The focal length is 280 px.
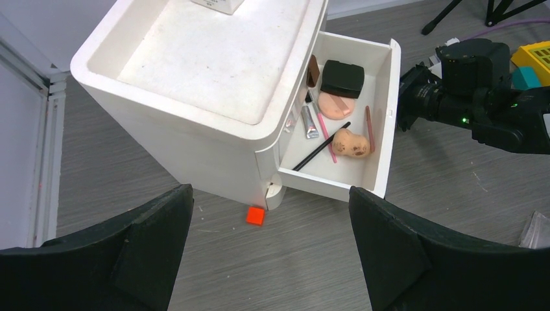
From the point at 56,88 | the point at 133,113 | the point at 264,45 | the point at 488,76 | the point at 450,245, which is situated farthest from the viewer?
the point at 56,88

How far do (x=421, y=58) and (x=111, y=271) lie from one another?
67.5 cm

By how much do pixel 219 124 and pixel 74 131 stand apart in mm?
459

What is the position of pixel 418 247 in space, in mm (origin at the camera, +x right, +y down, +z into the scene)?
(40, 25, 78)

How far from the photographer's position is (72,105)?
1.870ft

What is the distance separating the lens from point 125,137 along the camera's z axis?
535 mm

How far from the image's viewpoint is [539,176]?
18.90 inches

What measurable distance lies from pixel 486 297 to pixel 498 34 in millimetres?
780

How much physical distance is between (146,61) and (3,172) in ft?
1.311

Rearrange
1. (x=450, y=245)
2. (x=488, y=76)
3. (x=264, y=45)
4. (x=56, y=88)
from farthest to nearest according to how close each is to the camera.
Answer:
(x=56, y=88), (x=488, y=76), (x=264, y=45), (x=450, y=245)

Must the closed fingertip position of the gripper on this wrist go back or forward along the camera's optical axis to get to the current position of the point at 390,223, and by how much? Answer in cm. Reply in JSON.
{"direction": "back", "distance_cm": 5.4}

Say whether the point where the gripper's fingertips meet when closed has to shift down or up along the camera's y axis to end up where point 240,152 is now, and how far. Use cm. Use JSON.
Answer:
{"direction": "up", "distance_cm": 2.2}

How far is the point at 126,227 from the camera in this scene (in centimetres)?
8.6

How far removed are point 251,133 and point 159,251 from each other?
0.497ft

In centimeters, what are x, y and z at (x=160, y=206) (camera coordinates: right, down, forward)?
(-4.5, 1.9, 10.9)

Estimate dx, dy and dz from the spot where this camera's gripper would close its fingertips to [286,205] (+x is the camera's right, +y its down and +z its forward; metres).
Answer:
(0.022, 0.064, 0.323)

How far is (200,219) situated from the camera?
0.466m

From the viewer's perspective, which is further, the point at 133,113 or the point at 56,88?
the point at 56,88

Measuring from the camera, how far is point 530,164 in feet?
1.602

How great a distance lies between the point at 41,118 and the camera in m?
0.579

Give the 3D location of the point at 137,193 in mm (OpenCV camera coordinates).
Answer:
(-240, 64, 489)

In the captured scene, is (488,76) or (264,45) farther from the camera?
(488,76)

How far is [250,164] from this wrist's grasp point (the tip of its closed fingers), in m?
0.144

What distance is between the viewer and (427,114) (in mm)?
430

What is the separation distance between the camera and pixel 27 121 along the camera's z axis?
0.561m

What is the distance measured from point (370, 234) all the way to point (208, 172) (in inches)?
11.24

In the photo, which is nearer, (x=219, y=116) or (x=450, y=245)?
(x=450, y=245)
